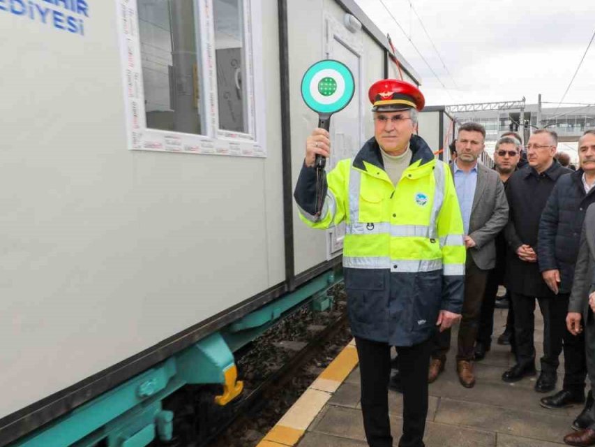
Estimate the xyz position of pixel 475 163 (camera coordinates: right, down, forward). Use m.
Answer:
(1.36, -0.46, 3.45)

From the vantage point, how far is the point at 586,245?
271 cm

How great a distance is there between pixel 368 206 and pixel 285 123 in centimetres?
112

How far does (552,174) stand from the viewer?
3354mm

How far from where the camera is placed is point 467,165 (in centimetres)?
342

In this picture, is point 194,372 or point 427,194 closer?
point 427,194

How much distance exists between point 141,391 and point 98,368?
37 cm

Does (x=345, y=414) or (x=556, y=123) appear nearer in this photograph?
(x=345, y=414)

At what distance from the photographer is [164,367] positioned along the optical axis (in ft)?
7.66

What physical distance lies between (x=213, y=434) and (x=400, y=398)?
1266 mm

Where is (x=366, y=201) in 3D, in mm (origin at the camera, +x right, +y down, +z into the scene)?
(332, -105, 2207)

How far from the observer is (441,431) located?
9.24 feet

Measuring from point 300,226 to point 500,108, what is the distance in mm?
33500

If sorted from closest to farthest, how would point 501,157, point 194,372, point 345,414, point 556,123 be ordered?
point 194,372 → point 345,414 → point 501,157 → point 556,123

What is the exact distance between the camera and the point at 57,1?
66.0 inches

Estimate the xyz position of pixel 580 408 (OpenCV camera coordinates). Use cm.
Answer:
(191, 125, 297)

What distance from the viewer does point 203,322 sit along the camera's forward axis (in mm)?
2402

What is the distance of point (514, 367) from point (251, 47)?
2.96 m

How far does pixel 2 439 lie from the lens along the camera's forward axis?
1.54m

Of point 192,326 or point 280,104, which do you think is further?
point 280,104

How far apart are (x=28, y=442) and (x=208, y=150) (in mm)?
1369

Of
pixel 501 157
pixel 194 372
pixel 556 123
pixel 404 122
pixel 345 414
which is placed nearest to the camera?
pixel 404 122

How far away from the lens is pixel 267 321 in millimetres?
3199
